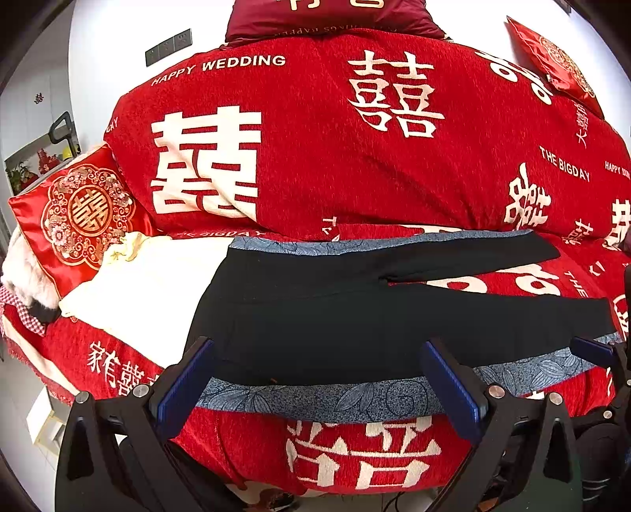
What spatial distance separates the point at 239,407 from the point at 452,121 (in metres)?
0.722

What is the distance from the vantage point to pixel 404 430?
0.735 feet

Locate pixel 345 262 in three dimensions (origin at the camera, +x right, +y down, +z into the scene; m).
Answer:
(0.052, -0.009, 0.451)

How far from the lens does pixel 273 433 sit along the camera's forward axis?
248 millimetres

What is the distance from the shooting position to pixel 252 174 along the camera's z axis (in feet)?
1.831

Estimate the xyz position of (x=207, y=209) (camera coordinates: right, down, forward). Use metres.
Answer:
(-0.291, -0.155, 0.581)

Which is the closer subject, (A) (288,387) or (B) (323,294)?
(A) (288,387)

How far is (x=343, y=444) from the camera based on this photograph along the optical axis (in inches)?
9.05

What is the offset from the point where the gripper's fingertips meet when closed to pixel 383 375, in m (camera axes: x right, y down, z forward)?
(0.079, 0.093, 0.131)

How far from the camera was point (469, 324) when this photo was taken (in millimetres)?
293

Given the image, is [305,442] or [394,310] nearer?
[305,442]

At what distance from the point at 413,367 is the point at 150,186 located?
78.1cm

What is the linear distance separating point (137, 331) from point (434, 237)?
63.6 centimetres

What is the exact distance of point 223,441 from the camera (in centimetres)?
23.9

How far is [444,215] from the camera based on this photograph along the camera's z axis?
542 millimetres

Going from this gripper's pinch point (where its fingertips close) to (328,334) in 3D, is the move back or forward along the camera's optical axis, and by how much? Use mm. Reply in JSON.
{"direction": "forward", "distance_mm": 181}

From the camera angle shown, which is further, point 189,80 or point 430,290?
point 189,80

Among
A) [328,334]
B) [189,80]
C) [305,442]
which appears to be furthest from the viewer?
[189,80]

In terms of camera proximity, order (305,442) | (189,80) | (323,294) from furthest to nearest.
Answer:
(189,80)
(323,294)
(305,442)

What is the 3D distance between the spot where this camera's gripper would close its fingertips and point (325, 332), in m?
0.191

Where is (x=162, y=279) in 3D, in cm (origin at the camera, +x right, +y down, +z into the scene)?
(-32.3, 2.5, 43.3)

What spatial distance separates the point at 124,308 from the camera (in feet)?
1.187

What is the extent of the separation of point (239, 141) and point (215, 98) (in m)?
0.158

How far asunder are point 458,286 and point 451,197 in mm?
261

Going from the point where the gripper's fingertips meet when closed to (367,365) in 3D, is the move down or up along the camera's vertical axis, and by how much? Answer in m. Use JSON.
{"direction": "down", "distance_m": 0.084}

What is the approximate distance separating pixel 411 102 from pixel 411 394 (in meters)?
0.624

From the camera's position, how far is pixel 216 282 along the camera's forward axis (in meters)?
0.406
